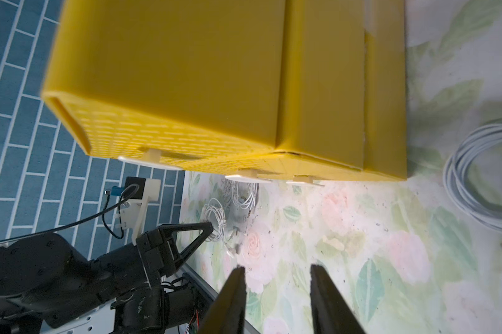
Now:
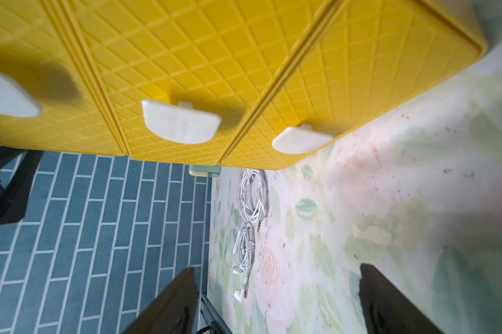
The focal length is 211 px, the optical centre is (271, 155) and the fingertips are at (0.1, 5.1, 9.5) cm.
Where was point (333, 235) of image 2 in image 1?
[310, 236]
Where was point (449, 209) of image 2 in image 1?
[374, 242]
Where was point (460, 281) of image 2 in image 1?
[371, 274]
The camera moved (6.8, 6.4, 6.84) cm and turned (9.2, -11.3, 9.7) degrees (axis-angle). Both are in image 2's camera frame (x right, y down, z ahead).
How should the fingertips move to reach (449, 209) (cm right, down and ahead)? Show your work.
Match in image 1: (374, 242)
Lens distortion: small, but non-square pixels can throw off triangulation
Depth ≈ 9.8 cm
Right of the camera ≈ 8.2 cm
Down from the camera ≈ 2.3 cm
From the fingertips = (right, down, depth) - fingertips = (8.2, 2.3, 9.8) - (0.1, 5.1, 9.5) = (8.1, -2.8, 0.3) cm
Is that point where the fingertips would close? no
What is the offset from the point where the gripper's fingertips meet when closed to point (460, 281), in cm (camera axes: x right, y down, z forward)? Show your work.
Match in image 1: (371, 274)
Lens distortion: small, but non-square pixels can throw off triangulation
Depth ≈ 9.1 cm
Right of the camera ≈ 8.2 cm
Down from the camera ≈ 5.1 cm
From the fingertips = (right, down, depth) - fingertips = (8.2, 5.1, 9.1) - (0.1, 5.1, 9.5) = (8.1, 0.0, -0.4) cm
Is that point where the fingertips would close? no
